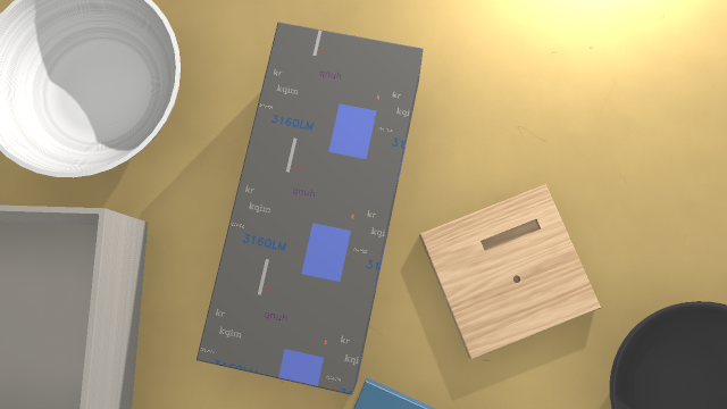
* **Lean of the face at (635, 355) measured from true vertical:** 58 deg
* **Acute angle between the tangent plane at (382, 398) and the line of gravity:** 90 deg
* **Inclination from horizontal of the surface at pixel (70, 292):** 0 deg
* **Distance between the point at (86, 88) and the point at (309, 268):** 0.208 meters
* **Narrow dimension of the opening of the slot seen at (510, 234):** 0.007 meters
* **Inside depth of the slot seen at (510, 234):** 0.004 meters
